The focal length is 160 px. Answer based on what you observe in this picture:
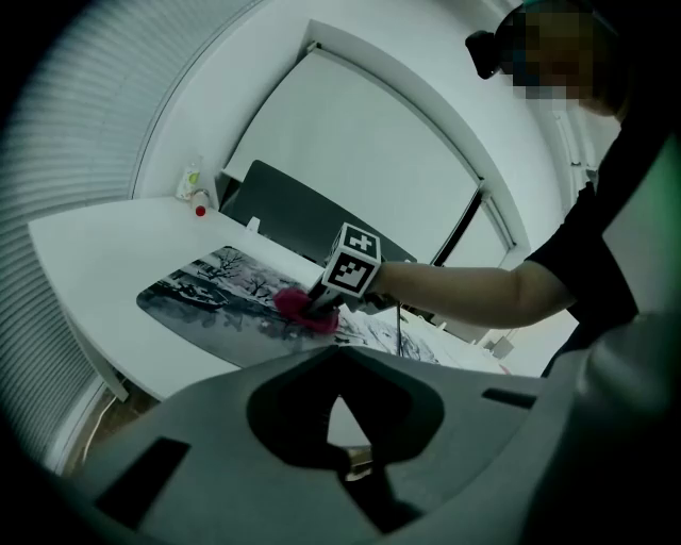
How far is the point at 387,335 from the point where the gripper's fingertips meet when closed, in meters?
0.425

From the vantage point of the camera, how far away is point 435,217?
2.821ft

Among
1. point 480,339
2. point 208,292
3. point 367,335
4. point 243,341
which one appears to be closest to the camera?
point 243,341

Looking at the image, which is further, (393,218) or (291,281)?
(393,218)

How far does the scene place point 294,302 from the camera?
30.6 centimetres

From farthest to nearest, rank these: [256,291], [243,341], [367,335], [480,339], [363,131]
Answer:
1. [480,339]
2. [363,131]
3. [367,335]
4. [256,291]
5. [243,341]

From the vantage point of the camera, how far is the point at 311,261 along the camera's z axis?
671 mm

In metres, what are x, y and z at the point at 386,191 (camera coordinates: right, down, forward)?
(0.244, -0.408, 0.770)

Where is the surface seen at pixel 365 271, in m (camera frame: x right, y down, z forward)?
(0.036, 0.004, 0.224)

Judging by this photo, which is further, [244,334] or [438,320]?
[438,320]

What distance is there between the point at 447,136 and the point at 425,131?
6.51 inches

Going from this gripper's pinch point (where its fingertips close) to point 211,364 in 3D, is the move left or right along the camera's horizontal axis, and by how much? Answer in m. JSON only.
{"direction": "left", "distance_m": 0.165}

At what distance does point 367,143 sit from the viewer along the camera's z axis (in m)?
0.664

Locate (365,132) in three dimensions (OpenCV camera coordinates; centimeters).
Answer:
(12.6, -67.1, 64.2)

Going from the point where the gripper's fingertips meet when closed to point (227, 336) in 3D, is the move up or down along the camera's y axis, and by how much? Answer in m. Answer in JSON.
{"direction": "down", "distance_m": 0.044}

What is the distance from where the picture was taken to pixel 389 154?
2.286 feet

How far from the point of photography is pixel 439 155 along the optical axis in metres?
0.716

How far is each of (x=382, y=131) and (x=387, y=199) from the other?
356 millimetres

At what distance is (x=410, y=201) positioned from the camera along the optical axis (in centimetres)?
80.6

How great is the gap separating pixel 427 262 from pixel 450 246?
0.913 ft

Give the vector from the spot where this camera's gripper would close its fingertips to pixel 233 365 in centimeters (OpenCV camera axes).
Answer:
(-14.5, 7.1, 5.7)

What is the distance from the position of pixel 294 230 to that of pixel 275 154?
41.4cm

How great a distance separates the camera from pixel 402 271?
0.261m

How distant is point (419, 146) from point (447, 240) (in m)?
0.597

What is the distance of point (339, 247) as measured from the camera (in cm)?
20.9

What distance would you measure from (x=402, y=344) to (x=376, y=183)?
0.734 metres

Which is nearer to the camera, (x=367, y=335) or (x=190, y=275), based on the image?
(x=190, y=275)
